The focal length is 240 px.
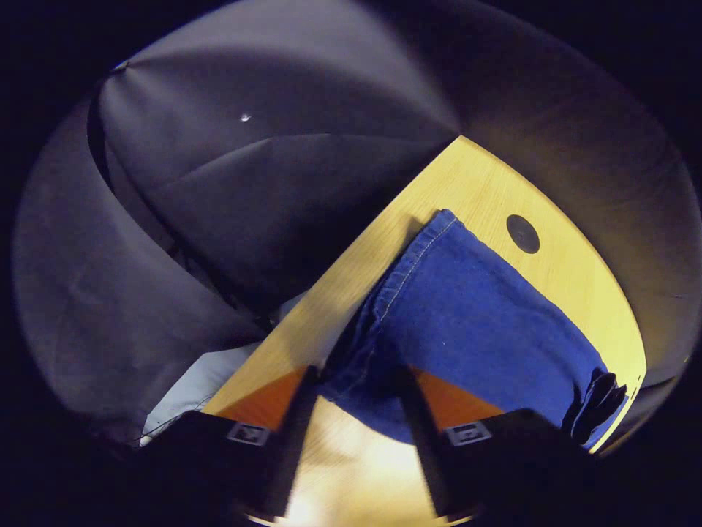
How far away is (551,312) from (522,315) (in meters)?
0.04

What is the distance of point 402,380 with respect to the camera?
128 mm

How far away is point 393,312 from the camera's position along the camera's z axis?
15.7 cm

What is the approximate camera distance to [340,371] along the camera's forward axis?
138 mm

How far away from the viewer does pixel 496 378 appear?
0.461 feet

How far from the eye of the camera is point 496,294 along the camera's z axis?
0.17m

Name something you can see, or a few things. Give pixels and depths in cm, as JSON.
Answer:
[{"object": "jeans", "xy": [470, 322], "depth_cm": 16.0}]

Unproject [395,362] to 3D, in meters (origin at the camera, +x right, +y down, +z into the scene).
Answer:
(0.030, 0.077, 0.145)

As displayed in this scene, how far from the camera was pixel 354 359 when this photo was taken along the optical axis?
0.462 ft

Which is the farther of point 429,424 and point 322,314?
point 322,314

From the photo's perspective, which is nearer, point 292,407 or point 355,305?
point 292,407

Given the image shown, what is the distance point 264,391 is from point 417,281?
0.432 ft

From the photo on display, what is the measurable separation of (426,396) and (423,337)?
0.201 ft

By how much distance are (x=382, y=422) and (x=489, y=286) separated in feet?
0.49

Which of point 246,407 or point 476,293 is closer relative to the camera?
point 246,407

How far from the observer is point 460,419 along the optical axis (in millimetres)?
68

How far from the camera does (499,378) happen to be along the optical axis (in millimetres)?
140

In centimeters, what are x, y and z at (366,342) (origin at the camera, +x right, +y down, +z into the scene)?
(1.0, 5.9, 14.5)
